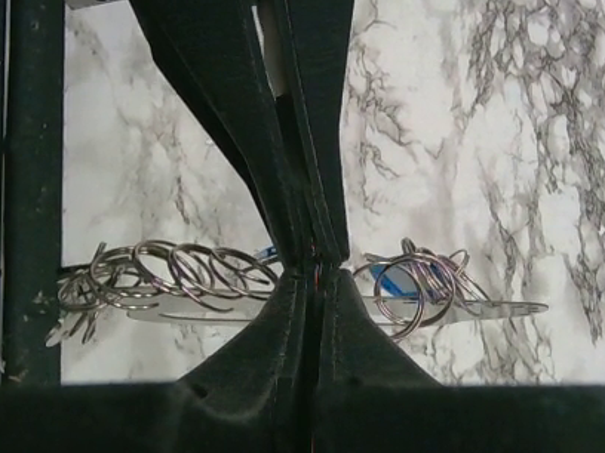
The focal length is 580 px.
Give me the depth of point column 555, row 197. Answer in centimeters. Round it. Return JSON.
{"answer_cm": 45}
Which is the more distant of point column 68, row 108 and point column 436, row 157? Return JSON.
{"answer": "point column 436, row 157"}
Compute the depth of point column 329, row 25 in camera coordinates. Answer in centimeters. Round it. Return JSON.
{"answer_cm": 11}
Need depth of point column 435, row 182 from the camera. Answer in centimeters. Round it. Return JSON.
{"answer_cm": 42}
